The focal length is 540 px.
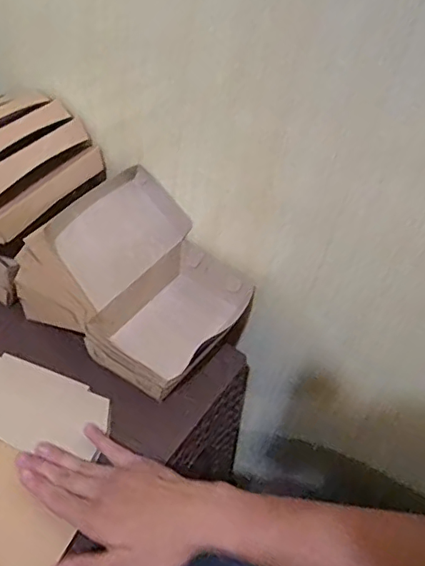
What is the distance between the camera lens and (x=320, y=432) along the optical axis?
2.517 ft

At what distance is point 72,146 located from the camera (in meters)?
0.665

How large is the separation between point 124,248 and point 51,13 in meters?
0.290

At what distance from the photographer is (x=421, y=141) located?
0.522m

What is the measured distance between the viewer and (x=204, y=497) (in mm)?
453

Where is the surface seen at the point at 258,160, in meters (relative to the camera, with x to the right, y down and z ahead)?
(0.052, -0.140, 0.614)

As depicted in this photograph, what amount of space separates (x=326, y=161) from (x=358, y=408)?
32.3cm

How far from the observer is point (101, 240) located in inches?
23.94

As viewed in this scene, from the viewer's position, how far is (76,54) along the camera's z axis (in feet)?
2.043

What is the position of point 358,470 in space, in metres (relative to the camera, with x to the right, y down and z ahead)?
(0.194, 0.248, 0.763)

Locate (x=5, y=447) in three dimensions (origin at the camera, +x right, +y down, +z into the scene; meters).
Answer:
(-0.206, 0.163, 0.537)

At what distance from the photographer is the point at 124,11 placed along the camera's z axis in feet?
1.868

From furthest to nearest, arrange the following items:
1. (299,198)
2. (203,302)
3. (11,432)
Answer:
(203,302)
(299,198)
(11,432)

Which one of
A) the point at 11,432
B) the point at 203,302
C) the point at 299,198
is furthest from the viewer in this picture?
the point at 203,302

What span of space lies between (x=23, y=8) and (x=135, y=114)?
0.190 meters

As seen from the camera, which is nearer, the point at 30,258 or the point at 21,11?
the point at 30,258

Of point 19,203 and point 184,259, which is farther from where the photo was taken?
point 184,259

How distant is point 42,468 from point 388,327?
39.1 centimetres

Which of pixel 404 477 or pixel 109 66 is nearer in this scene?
pixel 109 66

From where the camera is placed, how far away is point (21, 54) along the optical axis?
66.3cm

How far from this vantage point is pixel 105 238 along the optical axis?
61.2cm

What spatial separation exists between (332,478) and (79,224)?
1.635ft

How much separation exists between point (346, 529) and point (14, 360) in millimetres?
371
